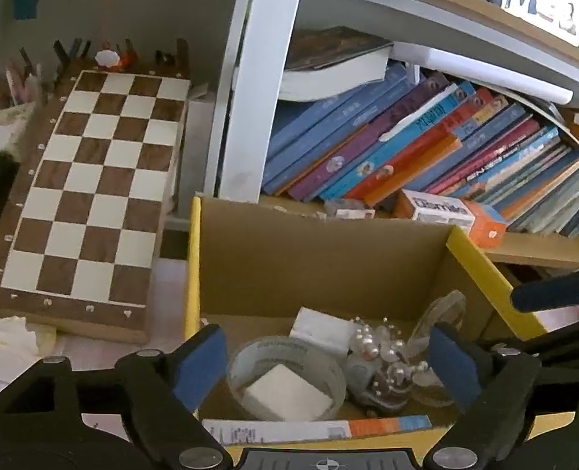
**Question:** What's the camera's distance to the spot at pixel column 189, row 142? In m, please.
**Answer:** 0.476 m.

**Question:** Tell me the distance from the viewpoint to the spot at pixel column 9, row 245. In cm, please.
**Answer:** 30.5 cm.

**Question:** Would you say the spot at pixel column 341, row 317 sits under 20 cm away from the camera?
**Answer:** No.

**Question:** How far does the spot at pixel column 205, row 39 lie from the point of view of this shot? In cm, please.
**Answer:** 60.5 cm.

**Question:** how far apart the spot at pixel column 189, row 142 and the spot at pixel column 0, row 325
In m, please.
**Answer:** 0.292 m.

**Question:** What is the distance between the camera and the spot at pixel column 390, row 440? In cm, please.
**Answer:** 17.4 cm.

